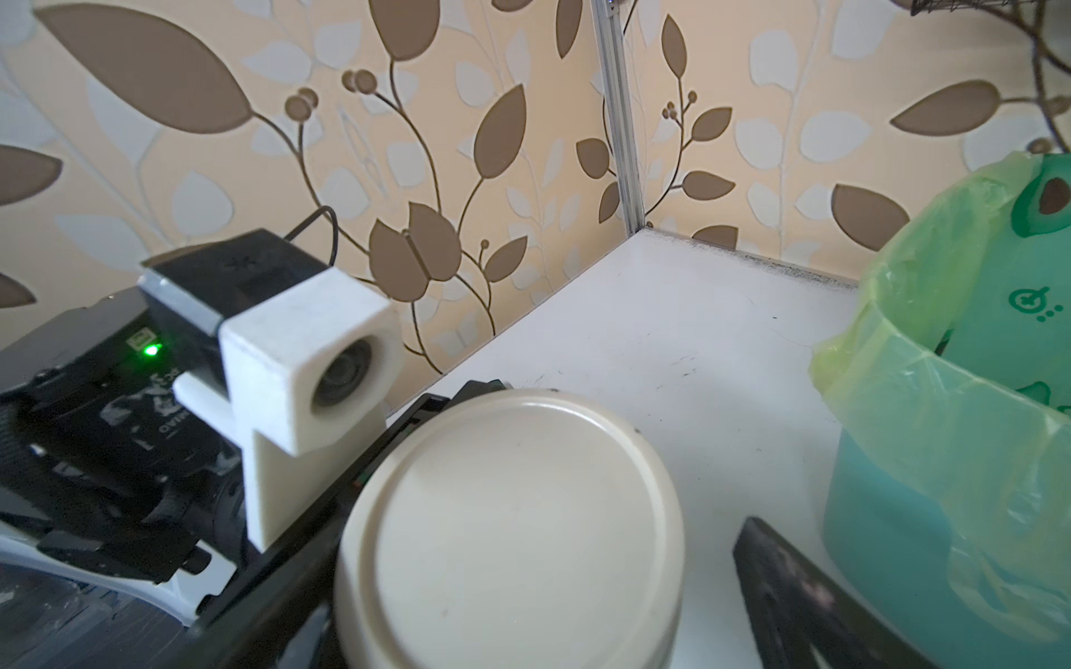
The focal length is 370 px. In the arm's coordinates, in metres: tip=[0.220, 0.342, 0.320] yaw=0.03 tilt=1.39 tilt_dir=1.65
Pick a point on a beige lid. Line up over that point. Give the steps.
Beige lid: at (509, 521)
Where the gripper would land: (546, 541)
Error right in the picture ≈ -0.005 m
Error up in the picture ≈ -0.002 m
Picture right, in the arm's axes = (cos(yaw), sin(yaw)) = (cos(0.03), sin(0.03)) = (1.000, 0.030)
Picture up, in the arm's axes = (-sin(yaw), cos(yaw)) = (-0.030, 1.000)
Move = error right × picture right + error up × picture up = -0.005 × (1.000, 0.030) + (-0.002) × (-0.030, 1.000) = (-0.005, -0.002) m
Goal = tip + move = (0.220, 0.342) + (-0.005, -0.002) = (0.215, 0.340) m
Length of the move = √((-0.005)² + (-0.002)²) = 0.005 m
Lined up already (within 0.02 m)? 0.005 < 0.02, so yes
